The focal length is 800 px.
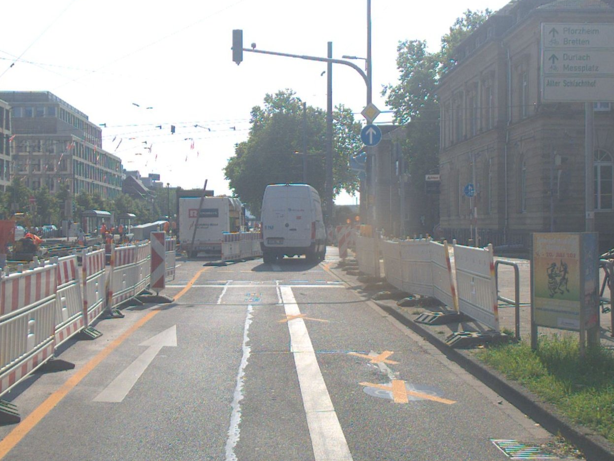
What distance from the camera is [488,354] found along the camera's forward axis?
827cm

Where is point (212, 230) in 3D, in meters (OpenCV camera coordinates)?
(-3.94, -0.03, 33.08)

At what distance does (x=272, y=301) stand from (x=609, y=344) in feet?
25.3

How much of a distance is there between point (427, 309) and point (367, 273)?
9625 mm

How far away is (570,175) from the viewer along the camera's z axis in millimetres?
33930

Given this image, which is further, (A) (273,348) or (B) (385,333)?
(B) (385,333)

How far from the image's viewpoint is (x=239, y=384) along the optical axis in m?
7.40

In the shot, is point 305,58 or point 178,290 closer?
point 178,290

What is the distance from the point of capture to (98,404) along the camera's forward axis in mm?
6545

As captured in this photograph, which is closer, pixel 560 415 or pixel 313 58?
pixel 560 415

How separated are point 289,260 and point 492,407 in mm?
22204

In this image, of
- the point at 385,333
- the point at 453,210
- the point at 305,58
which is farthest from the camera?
the point at 453,210

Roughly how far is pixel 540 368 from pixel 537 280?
3.70 feet

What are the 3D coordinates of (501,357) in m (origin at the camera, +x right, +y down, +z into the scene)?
(1.93, 1.20, 8.01)

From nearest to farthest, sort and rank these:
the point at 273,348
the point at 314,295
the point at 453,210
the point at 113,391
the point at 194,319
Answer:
1. the point at 113,391
2. the point at 273,348
3. the point at 194,319
4. the point at 314,295
5. the point at 453,210

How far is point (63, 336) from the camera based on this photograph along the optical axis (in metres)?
8.80

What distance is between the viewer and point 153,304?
1461cm

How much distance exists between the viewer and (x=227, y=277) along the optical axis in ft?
68.2

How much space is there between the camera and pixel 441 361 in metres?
8.67

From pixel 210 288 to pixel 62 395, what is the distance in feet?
36.0

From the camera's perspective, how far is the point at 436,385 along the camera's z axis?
7.40 metres

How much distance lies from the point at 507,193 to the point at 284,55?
22.4m

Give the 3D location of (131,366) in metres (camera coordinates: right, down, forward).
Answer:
(-1.78, 1.32, 8.08)
